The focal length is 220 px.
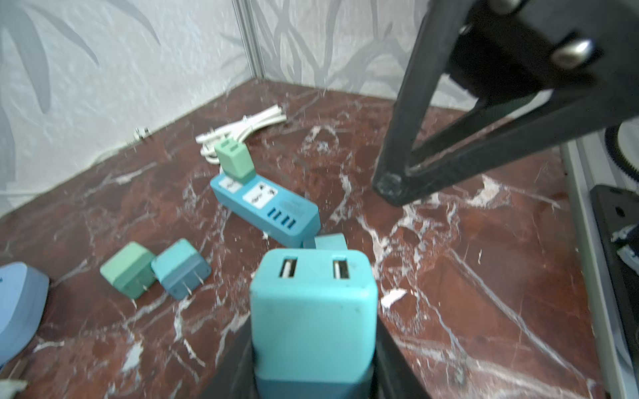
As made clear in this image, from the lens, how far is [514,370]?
17.4 cm

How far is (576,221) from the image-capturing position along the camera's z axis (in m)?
0.255

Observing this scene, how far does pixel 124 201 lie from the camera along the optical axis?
344 millimetres

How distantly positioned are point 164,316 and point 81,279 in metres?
0.130

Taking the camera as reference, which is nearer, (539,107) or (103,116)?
(539,107)

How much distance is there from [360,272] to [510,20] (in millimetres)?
82

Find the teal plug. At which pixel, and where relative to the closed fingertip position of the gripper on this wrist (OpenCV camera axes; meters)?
[313,311], offset (-0.001, -0.020, -0.028)

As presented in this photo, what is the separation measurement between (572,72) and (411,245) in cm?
21.1

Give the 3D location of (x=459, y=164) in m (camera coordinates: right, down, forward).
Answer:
(0.049, -0.011, 0.079)

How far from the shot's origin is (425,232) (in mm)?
263

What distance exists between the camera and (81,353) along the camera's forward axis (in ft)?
0.682

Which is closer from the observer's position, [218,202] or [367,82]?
[218,202]

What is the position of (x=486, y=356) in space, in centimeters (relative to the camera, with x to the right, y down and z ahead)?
(13.6, 11.9, 18.1)

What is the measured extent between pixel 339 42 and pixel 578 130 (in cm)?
58.8

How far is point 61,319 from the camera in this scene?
0.758 feet

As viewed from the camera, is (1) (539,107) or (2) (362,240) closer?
(1) (539,107)

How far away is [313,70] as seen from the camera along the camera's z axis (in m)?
0.624

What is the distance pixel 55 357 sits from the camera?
20.8cm
